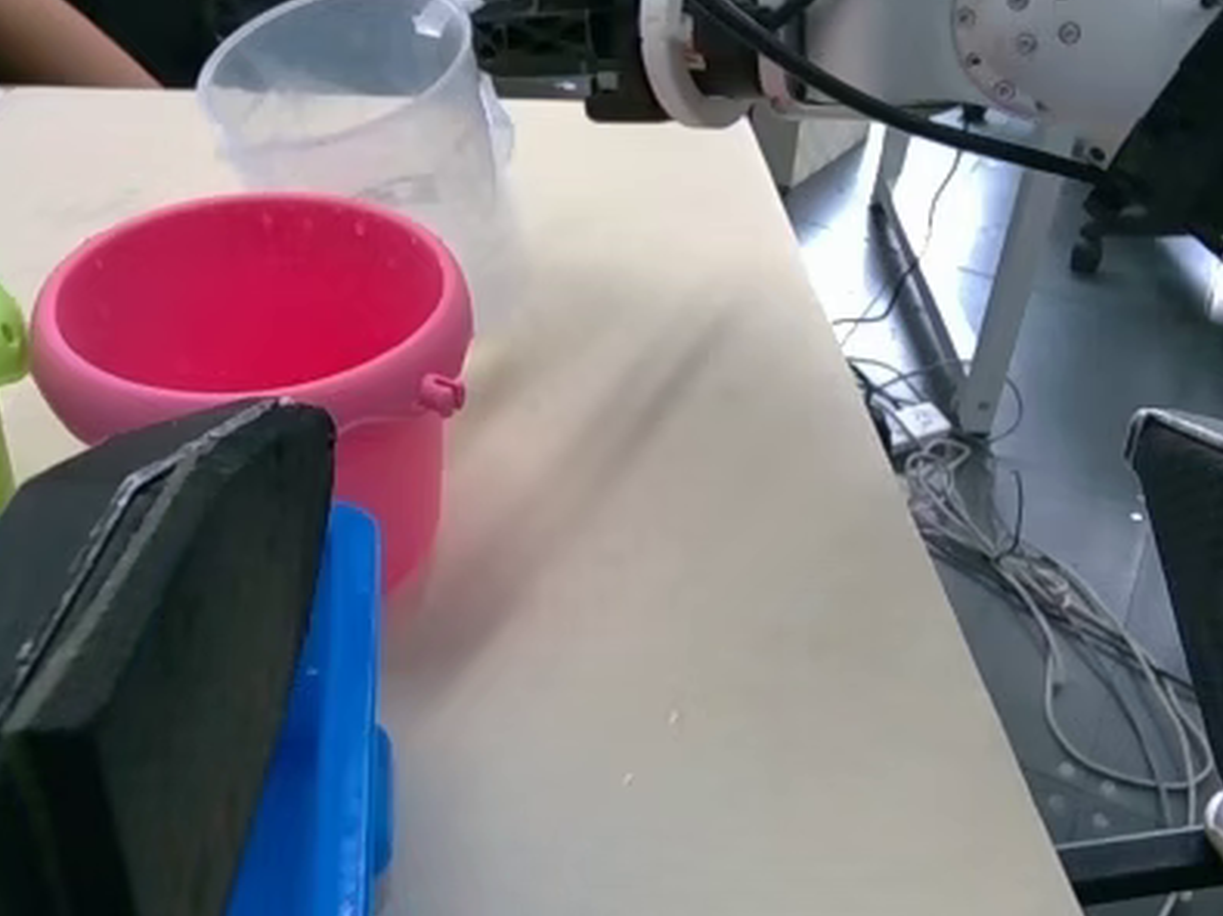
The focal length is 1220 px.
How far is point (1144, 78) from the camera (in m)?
0.326
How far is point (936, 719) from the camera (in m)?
0.344
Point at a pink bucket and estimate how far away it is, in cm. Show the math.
Position in the image: (326, 301)
Edge pixels: (79, 249), (441, 425)
Size in pixels = sqrt((441 - 79)**2 + (425 - 249)**2) = 403 px
Actual size ~ 11.2 cm
Depth = focal length * actual size / size in pixels = 1220 * 11.2 / 403 = 33.9 cm
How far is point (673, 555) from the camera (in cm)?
39.3
